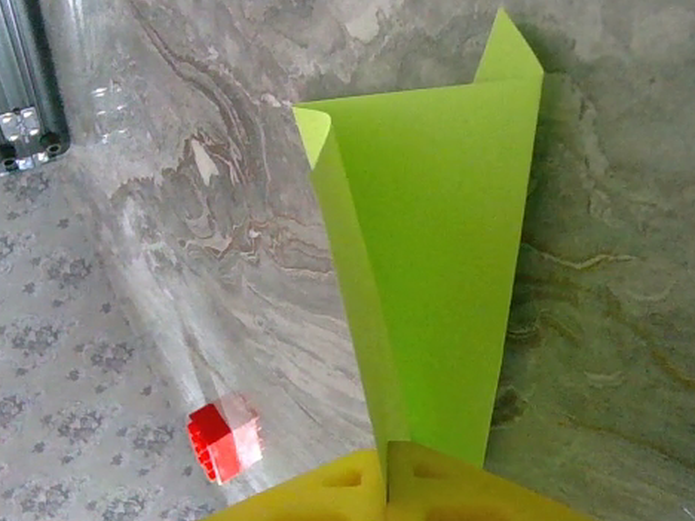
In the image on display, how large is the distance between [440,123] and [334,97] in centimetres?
4.6

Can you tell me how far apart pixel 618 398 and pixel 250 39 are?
4.82 inches

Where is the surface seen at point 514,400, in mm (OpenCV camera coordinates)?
(36, 30, 122)

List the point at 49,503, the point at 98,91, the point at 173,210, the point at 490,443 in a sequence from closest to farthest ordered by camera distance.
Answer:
the point at 490,443 → the point at 173,210 → the point at 98,91 → the point at 49,503

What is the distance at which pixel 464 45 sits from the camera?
0.304ft

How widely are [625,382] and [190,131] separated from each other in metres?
0.181

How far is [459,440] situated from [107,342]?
67.8 cm

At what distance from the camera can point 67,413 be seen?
2.293 ft

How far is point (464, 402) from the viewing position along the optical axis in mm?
122

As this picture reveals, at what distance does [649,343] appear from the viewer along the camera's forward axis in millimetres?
86

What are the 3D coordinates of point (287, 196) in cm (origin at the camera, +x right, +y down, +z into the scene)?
(-1.8, -1.9, 17.5)

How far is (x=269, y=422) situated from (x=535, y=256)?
0.248 metres

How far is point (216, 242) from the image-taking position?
10.15 inches

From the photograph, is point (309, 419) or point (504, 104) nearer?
point (504, 104)

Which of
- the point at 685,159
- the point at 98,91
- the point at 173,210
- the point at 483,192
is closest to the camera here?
the point at 685,159

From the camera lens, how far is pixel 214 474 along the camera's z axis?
45.1 centimetres

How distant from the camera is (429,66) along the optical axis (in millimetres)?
101

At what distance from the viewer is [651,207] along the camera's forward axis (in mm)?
77

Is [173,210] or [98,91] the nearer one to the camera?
[173,210]

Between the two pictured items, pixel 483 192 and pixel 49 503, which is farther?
pixel 49 503

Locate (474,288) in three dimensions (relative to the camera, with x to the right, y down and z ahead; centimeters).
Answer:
(2.3, 0.5, 10.4)

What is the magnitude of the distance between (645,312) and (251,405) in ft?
0.937

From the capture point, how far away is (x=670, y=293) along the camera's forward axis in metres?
0.080
